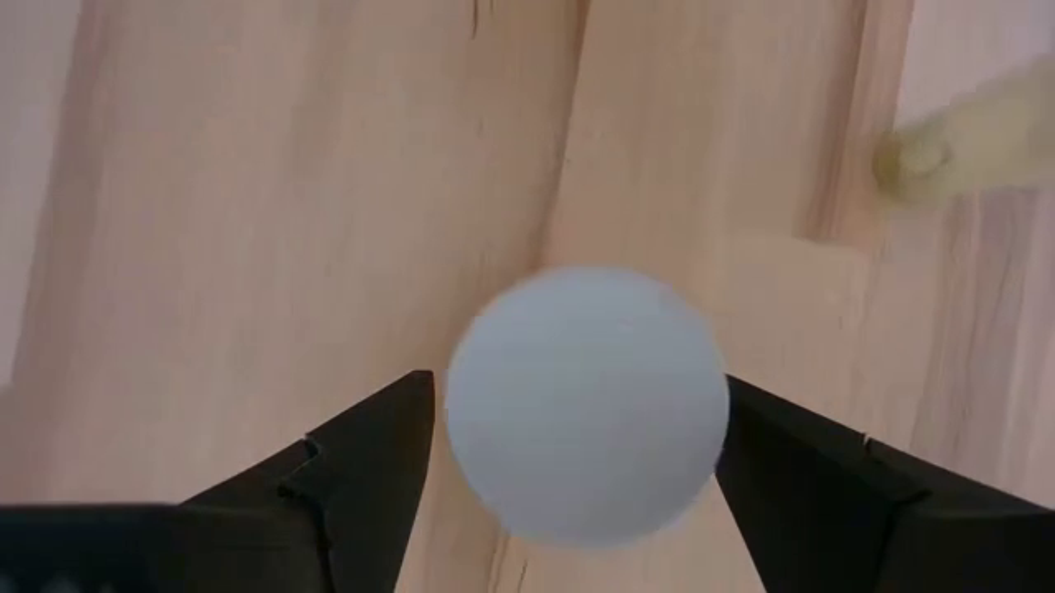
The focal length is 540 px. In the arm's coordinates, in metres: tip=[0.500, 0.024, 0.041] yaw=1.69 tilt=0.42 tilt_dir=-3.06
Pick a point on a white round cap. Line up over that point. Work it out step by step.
White round cap: at (587, 389)
Going straight down, the gripper lands at: (576, 392)
Gap right in the image ~ -0.001 m
Gap up in the image ~ 0.003 m
Image right, in the arm's axes = (cos(yaw), sin(yaw)) = (cos(1.69), sin(1.69)) = (-0.119, 0.993)
Image up, in the arm's axes = (-sin(yaw), cos(yaw)) = (-0.993, -0.119)
Move = gap right * image right + gap up * image up = -0.001 * (-0.119, 0.993) + 0.003 * (-0.993, -0.119) = (-0.003, -0.001) m
New position = tip + move = (0.500, 0.024) + (-0.003, -0.001) = (0.497, 0.023) m
Length of the move = sqrt((-0.003)**2 + (-0.001)**2) = 0.003 m
Already lined up (within 0.02 m)? 0.003 < 0.02, so yes
